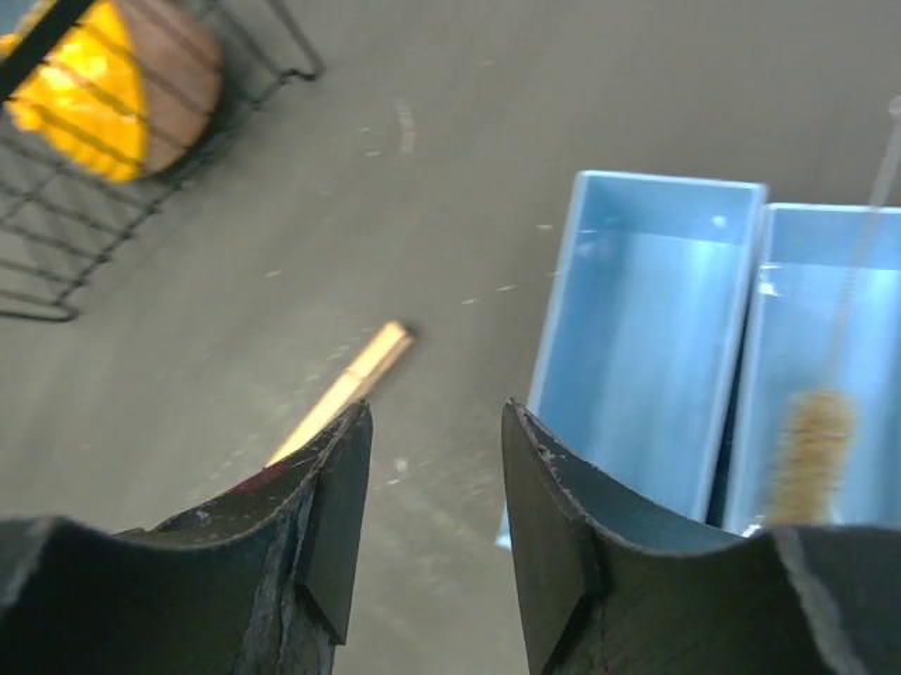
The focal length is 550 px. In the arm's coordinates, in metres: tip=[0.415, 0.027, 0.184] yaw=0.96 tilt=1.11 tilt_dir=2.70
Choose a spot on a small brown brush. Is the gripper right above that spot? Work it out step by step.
Small brown brush: at (818, 436)
Where the gripper would land: (531, 438)
Gap right in the picture ≈ 0.126 m
Gap up in the picture ≈ -0.002 m
Picture right, in the arm's axes = (cos(yaw), sin(yaw)) = (cos(0.96), sin(0.96)) = (0.574, 0.819)
Picture up, in the arm's axes = (-sin(yaw), cos(yaw)) = (-0.819, 0.574)
Move = gap right · picture right + gap up · picture up = 0.126 · (0.574, 0.819) + (-0.002) · (-0.819, 0.574) = (0.074, 0.102) m
Goal = tip + move = (0.415, 0.027) + (0.074, 0.102) = (0.489, 0.129) m
Length of the move = √(0.074² + 0.102²) = 0.126 m
Lined up (within 0.02 m)? 0.126 ≥ 0.02, so no
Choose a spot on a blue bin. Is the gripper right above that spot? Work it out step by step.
Blue bin: at (649, 298)
Where the gripper would land: (531, 438)
Gap right in the picture ≈ 0.066 m
Gap up in the picture ≈ 0.073 m
Picture right, in the arm's axes = (cos(yaw), sin(yaw)) = (cos(0.96), sin(0.96)) = (0.574, 0.819)
Picture up, in the arm's axes = (-sin(yaw), cos(yaw)) = (-0.819, 0.574)
Move = gap right · picture right + gap up · picture up = 0.066 · (0.574, 0.819) + 0.073 · (-0.819, 0.574) = (-0.022, 0.096) m
Goal = tip + move = (0.415, 0.027) + (-0.022, 0.096) = (0.393, 0.123) m
Length of the move = √((-0.022)² + 0.096²) = 0.098 m
Lined up (within 0.02 m)? 0.098 ≥ 0.02, so no
